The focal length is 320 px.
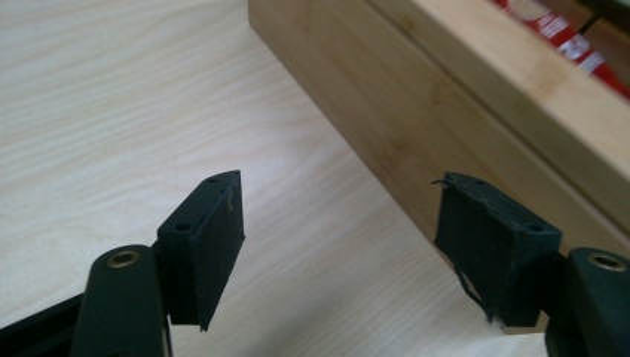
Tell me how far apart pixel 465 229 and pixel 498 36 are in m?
0.060

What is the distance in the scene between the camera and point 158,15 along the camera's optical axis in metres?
0.214

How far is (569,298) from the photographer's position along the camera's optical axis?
60 mm

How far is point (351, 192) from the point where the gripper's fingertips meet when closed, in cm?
5.2

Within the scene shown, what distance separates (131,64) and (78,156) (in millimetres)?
66

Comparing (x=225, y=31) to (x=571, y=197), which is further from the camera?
(x=225, y=31)

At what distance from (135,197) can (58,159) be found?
0.148 ft

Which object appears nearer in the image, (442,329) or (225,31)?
(442,329)

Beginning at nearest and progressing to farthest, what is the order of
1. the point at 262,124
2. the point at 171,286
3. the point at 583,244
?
1. the point at 171,286
2. the point at 583,244
3. the point at 262,124

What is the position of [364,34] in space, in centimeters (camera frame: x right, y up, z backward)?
(2.0, 5.7, -12.8)

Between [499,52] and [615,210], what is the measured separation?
51 millimetres

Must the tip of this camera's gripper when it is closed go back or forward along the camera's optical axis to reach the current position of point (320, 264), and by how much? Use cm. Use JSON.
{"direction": "forward", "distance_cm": 3.2}

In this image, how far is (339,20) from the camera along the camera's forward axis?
0.137m

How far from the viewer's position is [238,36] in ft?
0.696

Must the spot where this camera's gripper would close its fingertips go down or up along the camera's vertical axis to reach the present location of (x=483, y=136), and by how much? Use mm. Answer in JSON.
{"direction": "up", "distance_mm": 21}

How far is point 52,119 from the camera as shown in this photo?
167 millimetres

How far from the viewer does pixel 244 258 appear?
0.469 ft

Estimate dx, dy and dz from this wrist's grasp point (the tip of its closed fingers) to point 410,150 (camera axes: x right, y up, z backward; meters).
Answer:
(0.031, 0.019, -0.023)

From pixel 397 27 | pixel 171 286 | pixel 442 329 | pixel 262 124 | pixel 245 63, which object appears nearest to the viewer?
pixel 171 286

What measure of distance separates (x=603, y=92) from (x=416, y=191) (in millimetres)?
73

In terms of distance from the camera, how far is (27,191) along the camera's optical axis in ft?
0.484

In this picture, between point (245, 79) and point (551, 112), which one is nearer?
point (551, 112)

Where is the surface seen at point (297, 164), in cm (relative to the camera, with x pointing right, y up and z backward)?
(-0.9, 0.7, -16.9)

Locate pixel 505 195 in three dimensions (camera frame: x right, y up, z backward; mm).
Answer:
(52, -5, -88)

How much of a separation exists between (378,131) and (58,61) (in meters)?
0.188

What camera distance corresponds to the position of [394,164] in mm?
151

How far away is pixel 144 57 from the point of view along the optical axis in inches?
7.68
